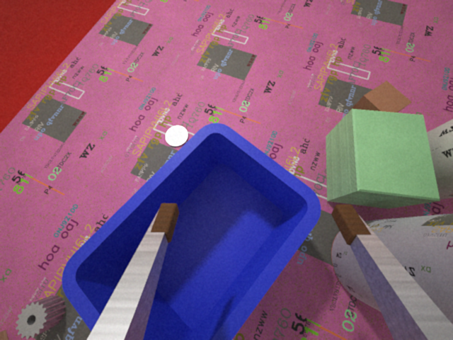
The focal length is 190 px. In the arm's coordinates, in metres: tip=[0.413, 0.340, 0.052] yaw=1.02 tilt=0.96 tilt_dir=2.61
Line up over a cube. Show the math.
Cube: at (383, 99)
Spot straight below the gripper: (244, 220)
Offset right in the image ≈ 0.132 m
Offset up in the image ≈ 0.112 m
Image right, in the arm's axes = (cos(yaw), sin(yaw)) = (cos(1.02), sin(1.02)) = (0.523, 0.852)
Image up, in the arm's axes = (-sin(yaw), cos(yaw)) = (-0.852, 0.523)
Move = offset right × image right + offset up × image up = 0.132 × (0.523, 0.852) + 0.112 × (-0.852, 0.523) = (-0.026, 0.171) m
Target = tip + move = (0.413, 0.340) + (-0.026, 0.171) = (0.387, 0.511) m
Length of the move = √((-0.026)² + 0.171²) = 0.173 m
Lined up already (within 0.02 m)? 0.173 ≥ 0.02, so no
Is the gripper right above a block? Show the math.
Block: at (380, 161)
Spot straight below the gripper: (244, 220)
Offset right in the image ≈ 0.100 m
Offset up in the image ≈ 0.042 m
Image right, in the arm's axes = (cos(yaw), sin(yaw)) = (cos(1.02), sin(1.02)) = (0.523, 0.852)
Image up, in the arm's axes = (-sin(yaw), cos(yaw)) = (-0.852, 0.523)
Move = offset right × image right + offset up × image up = 0.100 × (0.523, 0.852) + 0.042 × (-0.852, 0.523) = (0.017, 0.107) m
Target = tip + move = (0.413, 0.340) + (0.017, 0.107) = (0.430, 0.447) m
Length of the move = √(0.017² + 0.107²) = 0.108 m
Lined up (within 0.02 m)? 0.108 ≥ 0.02, so no
